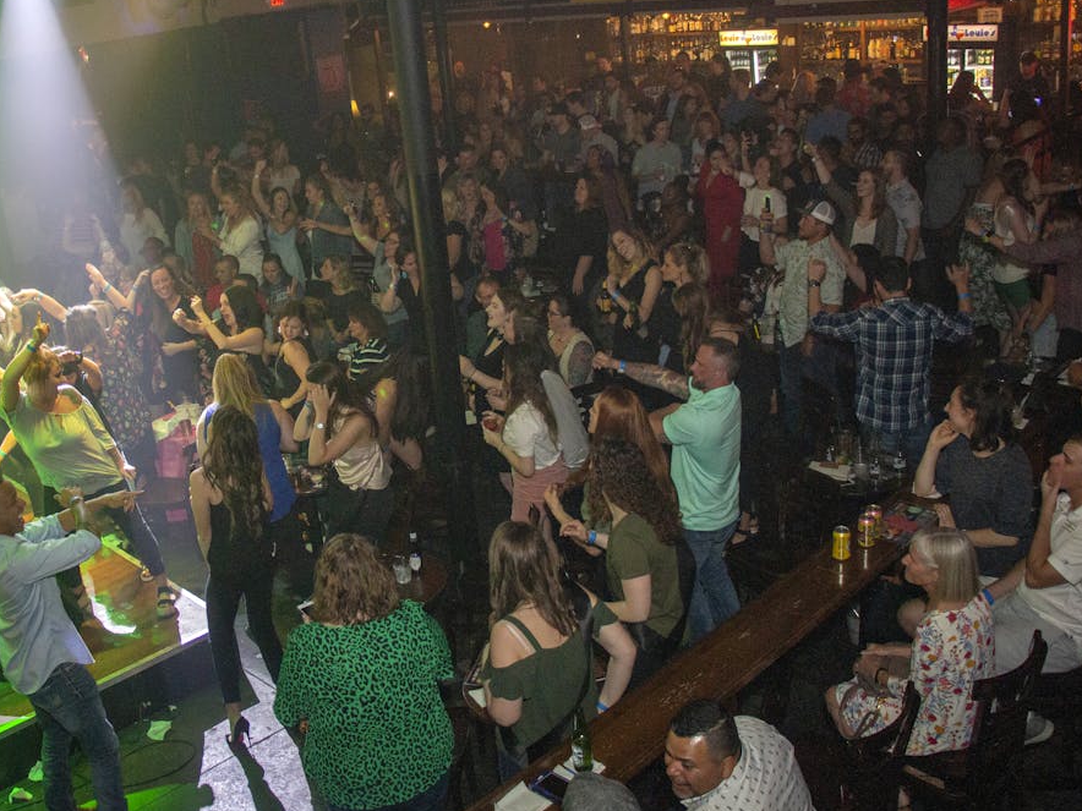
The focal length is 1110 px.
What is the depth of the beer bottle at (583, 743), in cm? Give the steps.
Edges: (581, 709), (581, 772)
Actual size ≈ 19.1 cm
Apparent size = 772 - 709 = 63 px
Distance from the camera = focal length · actual size / apparent size = 1110 · 19.1 / 63 = 336.5 cm
